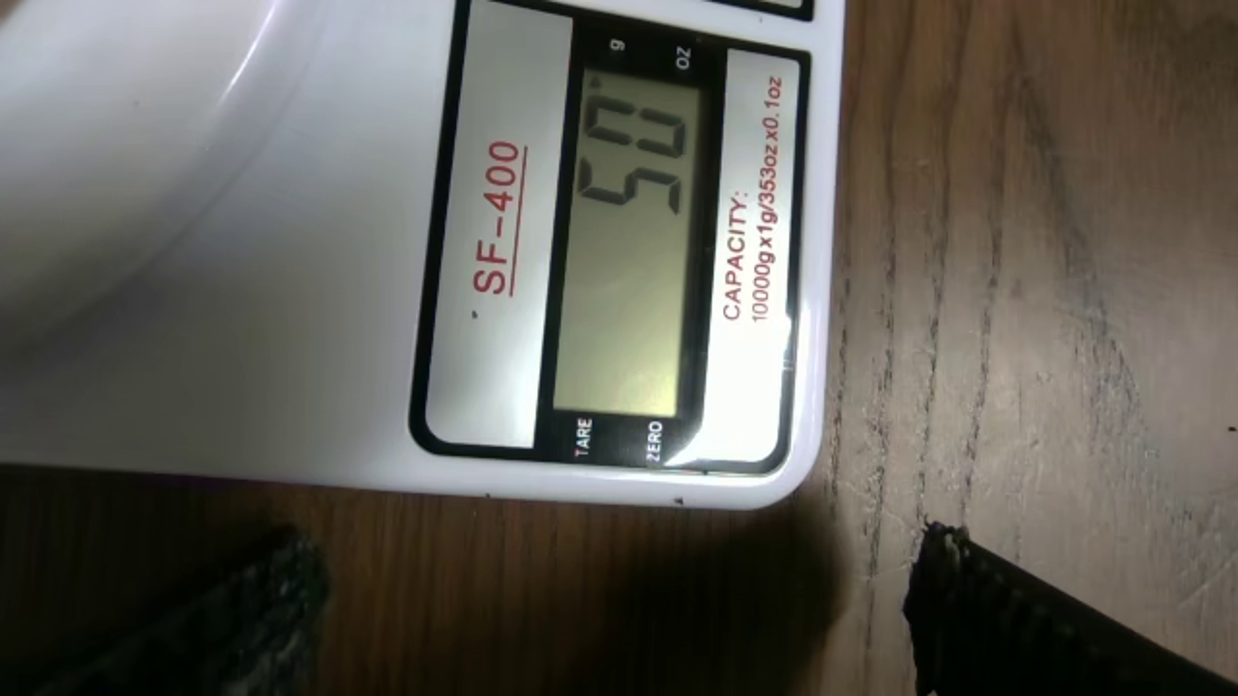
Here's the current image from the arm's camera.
What is the position of the display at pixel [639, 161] expressed in the camera frame? Axes: x right, y down, z forward. Answer in millimetres.
=> (2, -29, 97)
